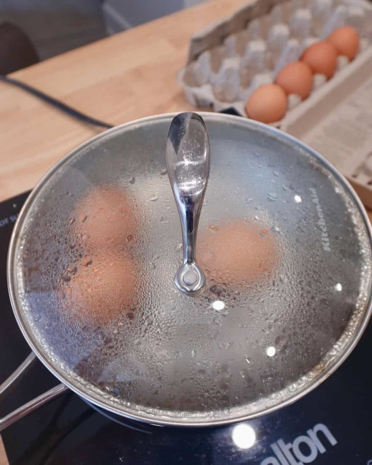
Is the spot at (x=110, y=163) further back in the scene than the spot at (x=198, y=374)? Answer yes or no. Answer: Yes
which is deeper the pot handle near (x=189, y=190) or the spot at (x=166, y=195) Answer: spot at (x=166, y=195)
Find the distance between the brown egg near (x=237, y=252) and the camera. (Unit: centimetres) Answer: 40.0
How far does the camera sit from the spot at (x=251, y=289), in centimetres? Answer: 38.5
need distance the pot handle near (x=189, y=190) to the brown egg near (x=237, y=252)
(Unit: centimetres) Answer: 6.4
